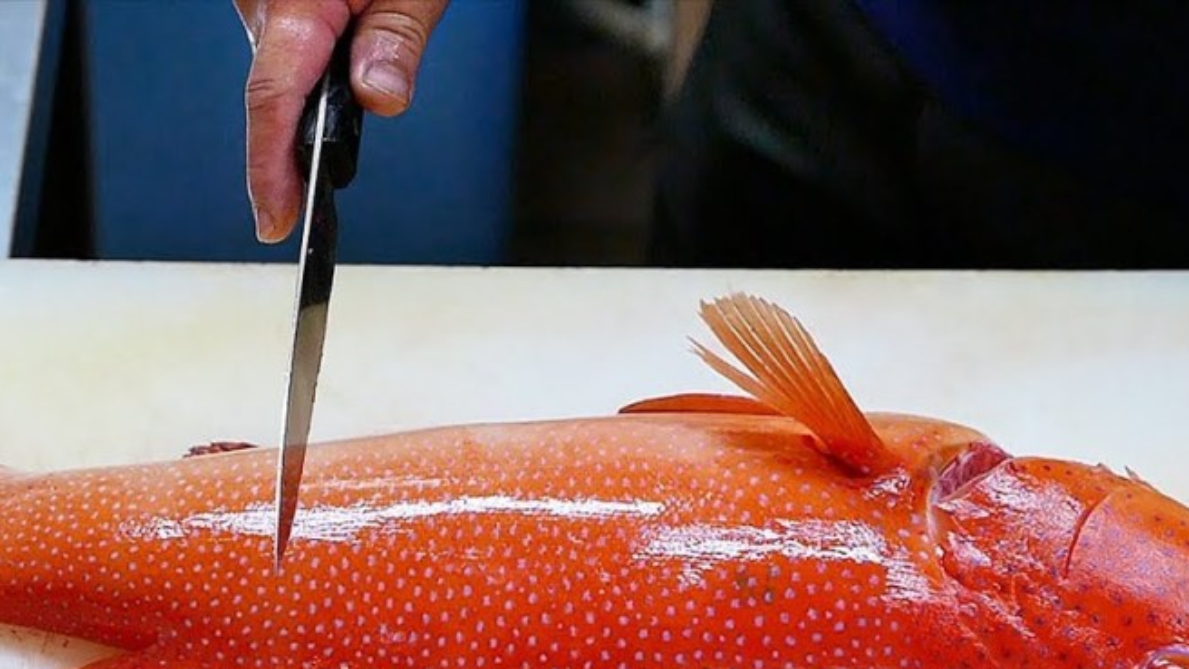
I'm curious how wide the knife handle @ 336,120 is.
1) 2.1 cm 2) 1.0 cm
Answer:
1)
What's the depth to the knife @ 318,260?
1) 23.3 cm 2) 42.2 cm 3) 138.0 cm 4) 76.3 cm
Answer:
4)
